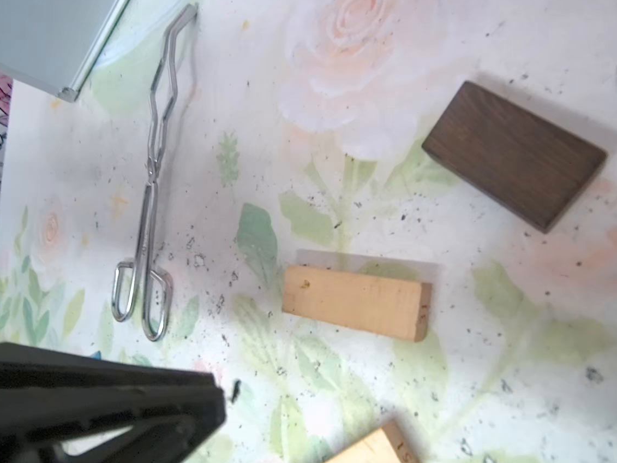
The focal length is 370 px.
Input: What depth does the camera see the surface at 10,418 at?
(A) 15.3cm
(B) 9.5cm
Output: (B)
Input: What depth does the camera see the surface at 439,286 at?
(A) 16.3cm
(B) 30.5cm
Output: (A)
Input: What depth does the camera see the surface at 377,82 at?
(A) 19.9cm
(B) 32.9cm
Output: (A)
